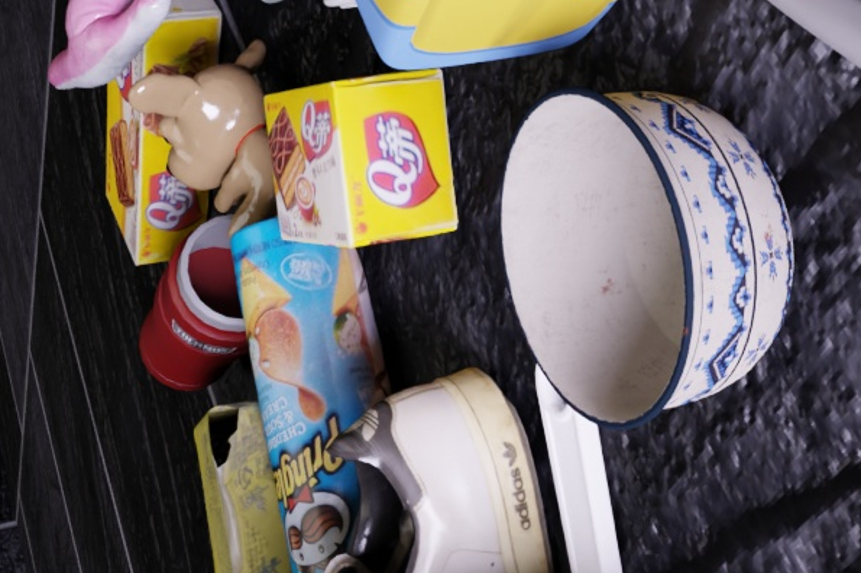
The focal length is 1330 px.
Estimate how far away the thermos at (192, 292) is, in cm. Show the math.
Edge pixels: (189, 233), (209, 384)
Actual size across the view ≈ 11.0 cm
Size in pixels = √((209 − 189)² + (384 − 233)²) = 152 px
Depth = focal length × actual size ÷ size in pixels = 1330 × 11.0 ÷ 152 = 96.2 cm
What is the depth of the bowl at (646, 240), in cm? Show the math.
Edge pixels: (629, 91), (629, 429)
Actual size across the view ≈ 11.6 cm
Size in pixels = 429 − 91 = 338 px
Depth = focal length × actual size ÷ size in pixels = 1330 × 11.6 ÷ 338 = 45.6 cm
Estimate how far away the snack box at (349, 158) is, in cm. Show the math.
Edge pixels: (274, 172), (450, 151)
Actual size across the view ≈ 9.3 cm
Size in pixels = √((450 − 274)² + (172 − 151)²) = 177 px
Depth = focal length × actual size ÷ size in pixels = 1330 × 9.3 ÷ 177 = 69.9 cm
